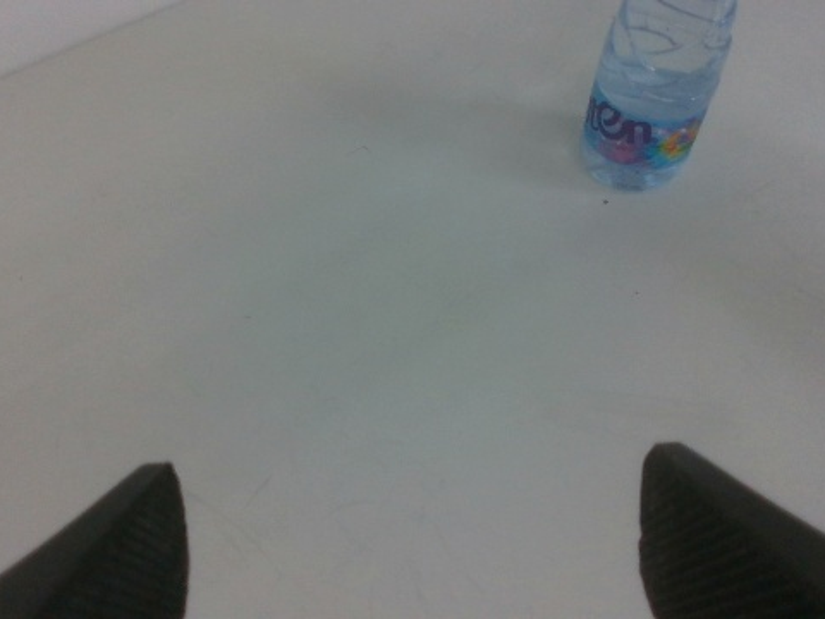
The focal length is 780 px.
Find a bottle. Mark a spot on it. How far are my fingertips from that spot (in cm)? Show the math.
Where the fingertips would meet: pixel (421, 511), depth ≈ 11.9 cm
Bottle: pixel (657, 93), depth ≈ 40.9 cm
Ahead = object depth - fingertip depth = 40.9 - 11.9 = 29.0 cm
Right of the fingertips ≈ 13.3 cm
Down from the fingertips ≈ -14.4 cm
Straight-line distance = √(ahead² + right² + down²) = √(29.0² + 13.3² + (-14.4)²) = 35.0 cm
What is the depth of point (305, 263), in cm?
44.8
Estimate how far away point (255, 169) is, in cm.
49.7
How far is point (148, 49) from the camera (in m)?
0.575
